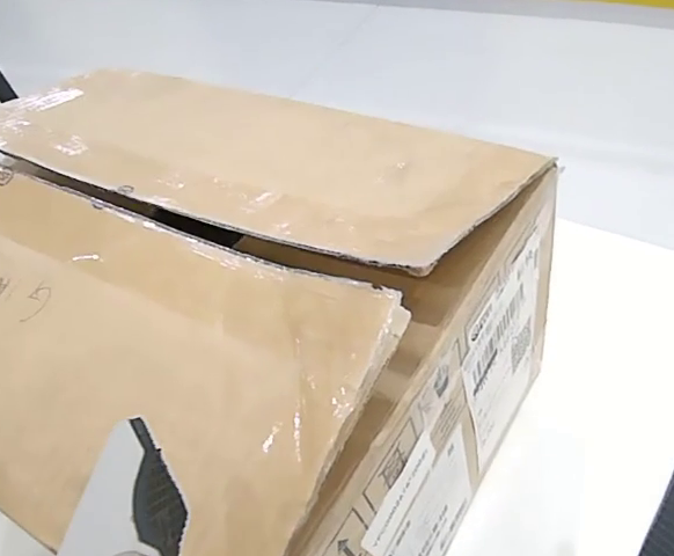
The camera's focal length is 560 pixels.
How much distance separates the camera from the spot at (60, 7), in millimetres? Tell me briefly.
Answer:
Measured from the camera, the spot at (60, 7) is 2830 mm away.
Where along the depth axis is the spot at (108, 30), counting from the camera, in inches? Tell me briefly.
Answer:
The camera is separated from the spot at (108, 30) by 99.3 in.
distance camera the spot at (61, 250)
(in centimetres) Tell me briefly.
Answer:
The z-distance from the camera to the spot at (61, 250) is 25.7 cm.
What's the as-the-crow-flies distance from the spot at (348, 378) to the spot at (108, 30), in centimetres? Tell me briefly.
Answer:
The real-world distance between the spot at (348, 378) and the spot at (108, 30) is approximately 270.7 cm.
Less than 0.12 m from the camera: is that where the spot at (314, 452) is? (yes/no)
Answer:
no
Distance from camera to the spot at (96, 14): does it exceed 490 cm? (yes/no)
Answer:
no
